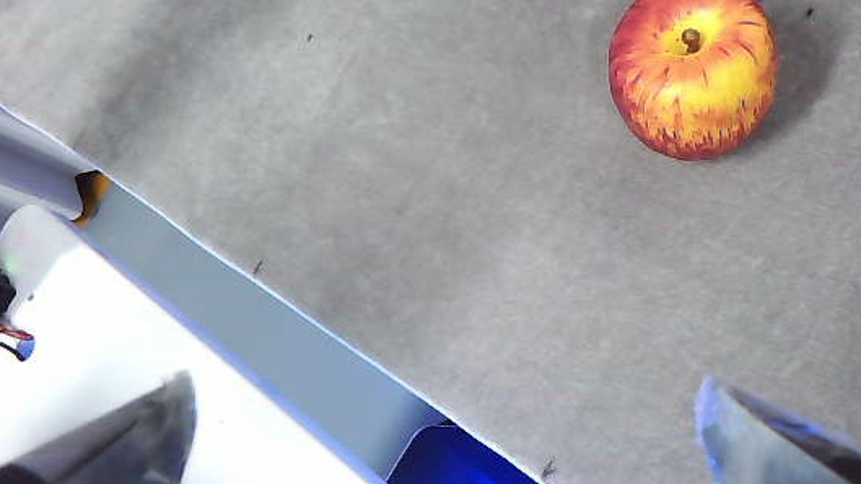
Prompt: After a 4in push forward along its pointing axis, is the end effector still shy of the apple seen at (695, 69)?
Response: Yes.

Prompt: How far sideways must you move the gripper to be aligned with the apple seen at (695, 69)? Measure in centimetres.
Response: The left-right offset of the apple seen at (695, 69) with respect to the end effector is 9.9cm to the right.

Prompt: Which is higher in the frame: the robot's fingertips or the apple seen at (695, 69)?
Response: The apple seen at (695, 69) is higher in the frame.

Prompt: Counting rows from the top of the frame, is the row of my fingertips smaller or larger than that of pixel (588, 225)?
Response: The row number is larger for the fingertips.

